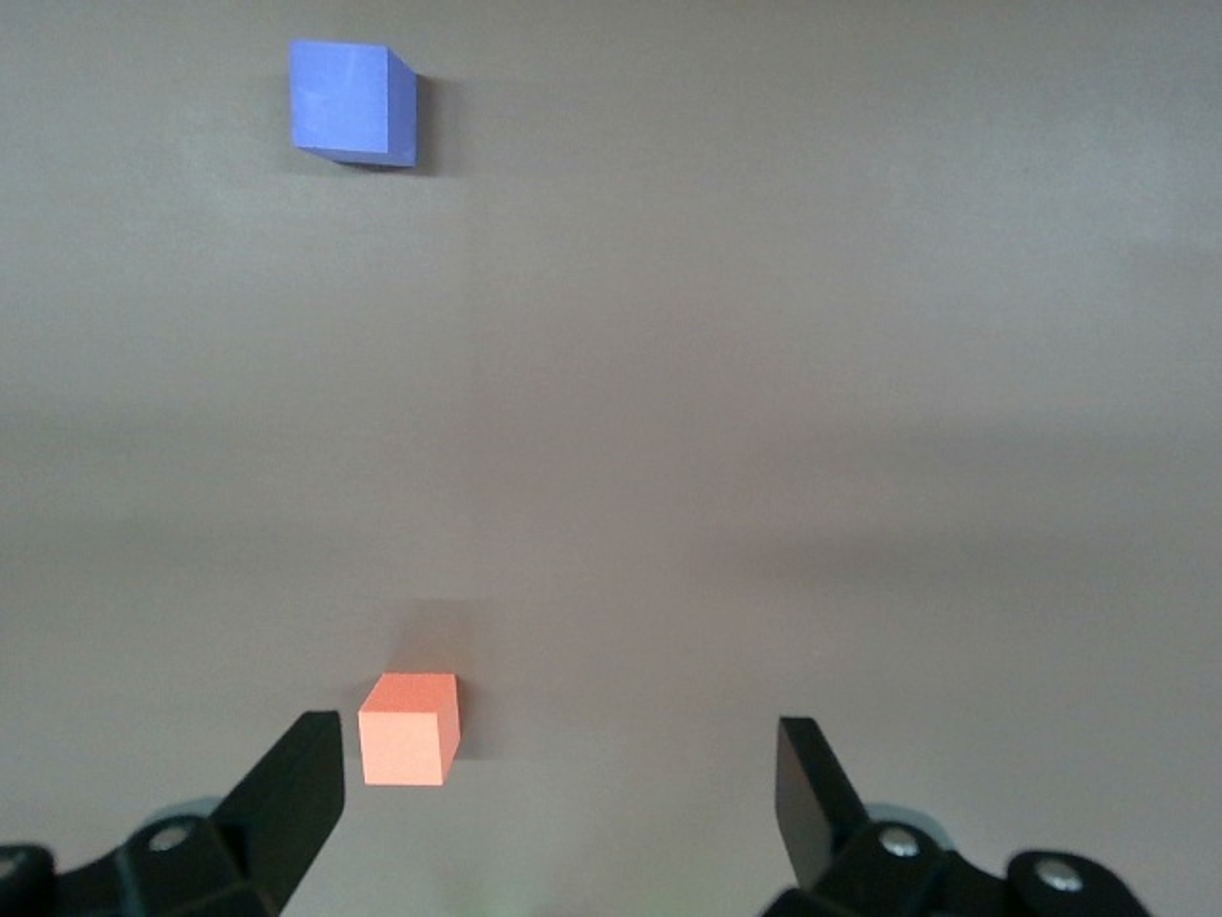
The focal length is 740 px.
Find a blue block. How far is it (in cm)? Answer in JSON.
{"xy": [350, 90], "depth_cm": 44.4}
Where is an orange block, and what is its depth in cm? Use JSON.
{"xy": [409, 711], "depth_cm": 55.4}
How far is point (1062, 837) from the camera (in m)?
0.636
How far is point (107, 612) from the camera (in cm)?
59.6
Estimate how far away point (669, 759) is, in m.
0.622
